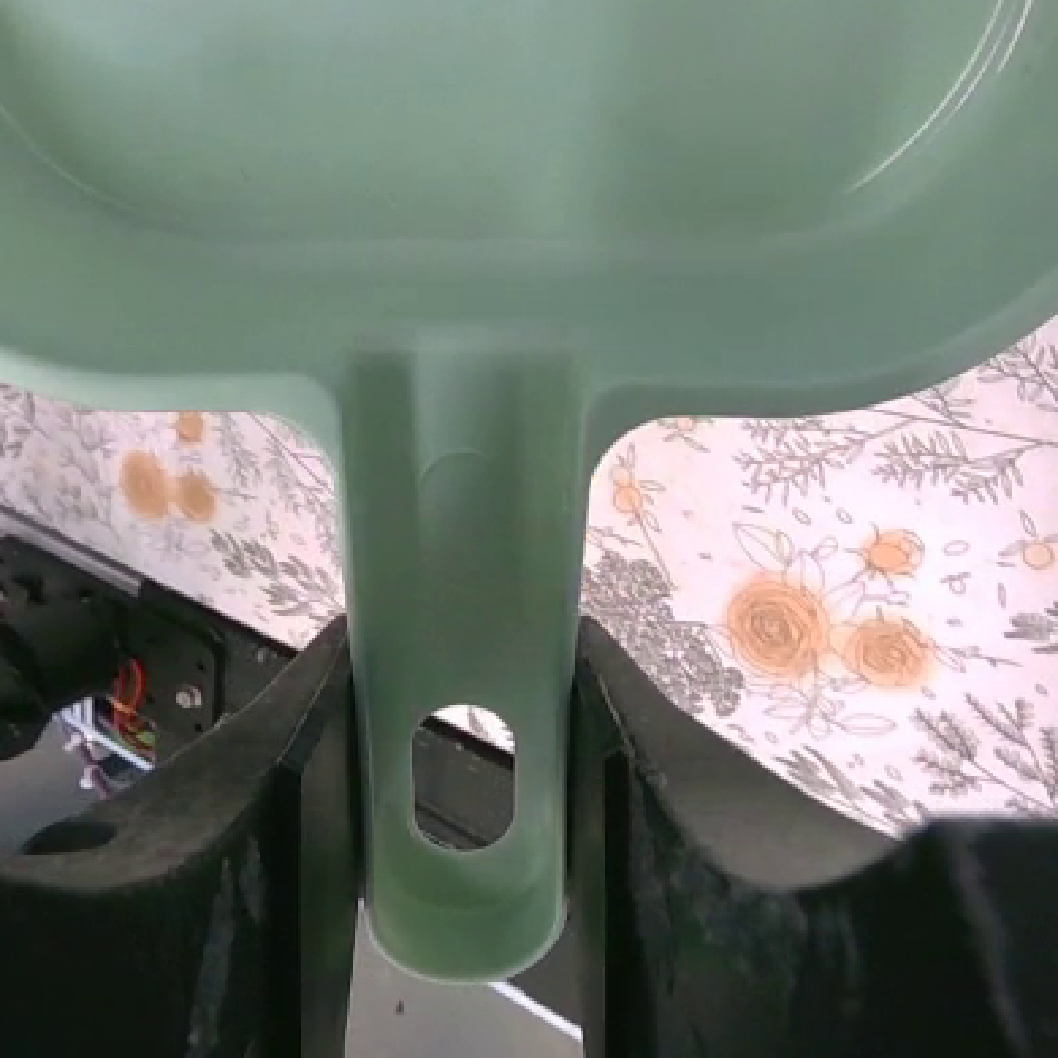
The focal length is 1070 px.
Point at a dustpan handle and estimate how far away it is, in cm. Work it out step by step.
Pixel: (465, 484)
Opposite edges: (356, 664), (571, 664)
Size in the image = 571 - 356 = 215 px
True size ≈ 2.4 cm
Depth = focal length · true size / size in the image = 1070 · 2.4 / 215 = 11.9 cm
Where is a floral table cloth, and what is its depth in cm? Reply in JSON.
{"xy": [1024, 584], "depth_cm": 36.2}
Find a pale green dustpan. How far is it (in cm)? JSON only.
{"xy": [476, 158], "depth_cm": 11.9}
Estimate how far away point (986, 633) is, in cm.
37.3
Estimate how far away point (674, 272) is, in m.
0.12
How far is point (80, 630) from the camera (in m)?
0.61
